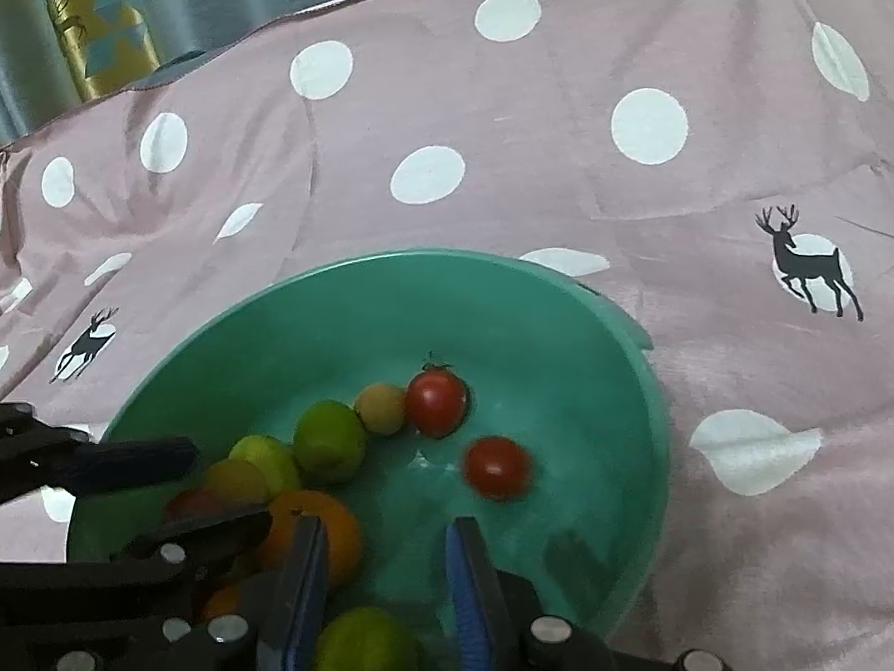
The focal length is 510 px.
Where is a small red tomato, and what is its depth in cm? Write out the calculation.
Pixel: (496, 466)
Endpoints: (463, 468), (530, 468)
Apparent span = 530 − 463 = 67 px
True span ≈ 2.8 cm
Depth = focal length × true span ÷ apparent span = 510 × 2.8 ÷ 67 = 21.3 cm
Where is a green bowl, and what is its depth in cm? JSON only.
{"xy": [556, 373], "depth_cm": 19.6}
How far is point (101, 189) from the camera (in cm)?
52.8
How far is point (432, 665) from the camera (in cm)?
16.3
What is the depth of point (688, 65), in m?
0.299
